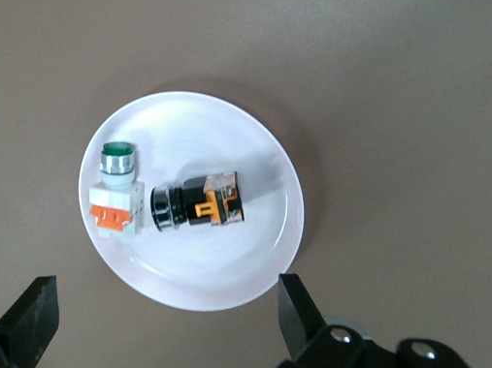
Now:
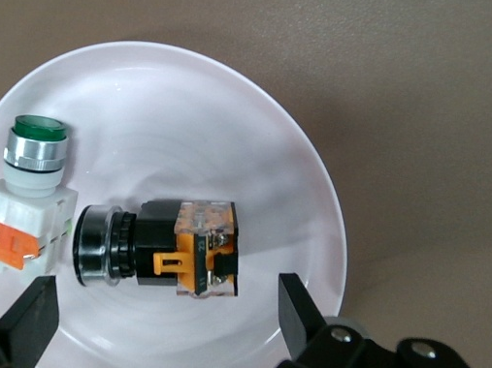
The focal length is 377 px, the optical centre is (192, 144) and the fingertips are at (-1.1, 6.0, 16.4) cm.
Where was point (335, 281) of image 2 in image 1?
[299, 210]
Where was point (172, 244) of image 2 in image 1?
[204, 199]
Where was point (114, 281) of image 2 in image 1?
[176, 226]
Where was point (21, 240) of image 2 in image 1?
[119, 214]
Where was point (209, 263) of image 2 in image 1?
[225, 206]
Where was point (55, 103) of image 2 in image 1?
[123, 131]
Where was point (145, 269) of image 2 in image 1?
[191, 215]
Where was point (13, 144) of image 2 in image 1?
[104, 160]
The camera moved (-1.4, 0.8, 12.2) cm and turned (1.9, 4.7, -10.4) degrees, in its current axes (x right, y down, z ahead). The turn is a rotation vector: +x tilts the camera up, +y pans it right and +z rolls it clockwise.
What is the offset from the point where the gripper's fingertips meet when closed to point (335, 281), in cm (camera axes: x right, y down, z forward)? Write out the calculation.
Same point in image 1: (299, 210)
Lens distortion: small
Without the rotation = (299, 210) rotated by (-1.9, -4.7, 10.4) degrees = (253, 237)
Shift in x = 253 - 335 = -82 px
Pixels from centre = 253 - 192 = 61 px
Depth = (focal length * move right - pixels from centre * move ahead) / shift = (377 * (-1.4) - 61 * 12.2) / (-82) = (-527.8 - 744.2) / (-82) = -1272 / (-82) = 15.5 cm
Right of the camera = (x - centre x) * depth / focal length = (335 - 192) * 15.5 / 377 = 5.9 cm
Down from the camera = (y - centre y) * depth / focal length = (281 - 144) * 15.5 / 377 = 5.6 cm
Offset = (right, down, depth) - fingertips = (5.9, 5.6, 15.5) - (-1.1, 6.0, 16.4) = (7.0, -0.4, -0.9) cm
Between the fingers? no
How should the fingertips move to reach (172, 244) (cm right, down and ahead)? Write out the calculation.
Same point in image 1: (204, 199)
Lens distortion: small
Without the rotation = (204, 199) rotated by (-1.9, -4.7, 10.4) degrees = (162, 210)
Shift in y = 210 - 244 = -34 px
Pixels from centre = 210 - 144 = 66 px
Depth = (focal length * move down - pixels from centre * move ahead) / shift = (377 * 0.8 - 66 * 12.2) / (-34) = (301.6 - 805.2) / (-34) = -503.6 / (-34) = 14.8 cm
Right of the camera = (x - centre x) * depth / focal length = (172 - 192) * 14.8 / 377 = -0.8 cm
Down from the camera = (y - centre y) * depth / focal length = (244 - 144) * 14.8 / 377 = 3.9 cm
Offset = (right, down, depth) - fingertips = (-0.8, 3.9, 14.8) - (-1.1, 6.0, 16.4) = (0.3, -2.1, -1.6) cm
Between the fingers? no
